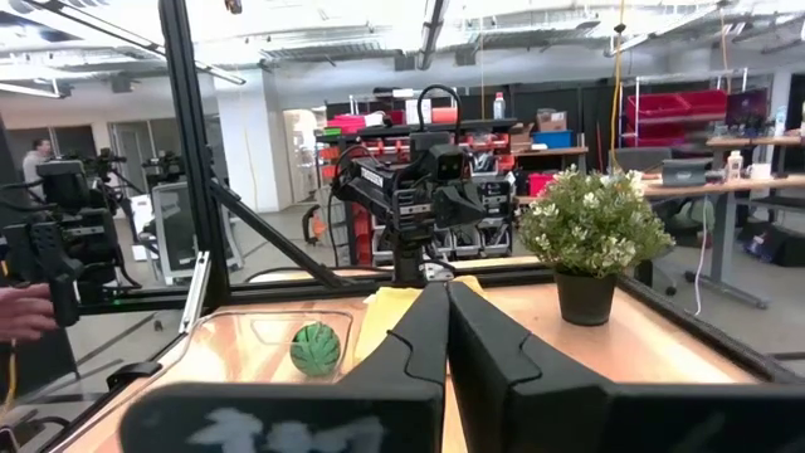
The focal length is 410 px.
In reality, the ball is 6 cm wide.
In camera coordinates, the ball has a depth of 48 cm.
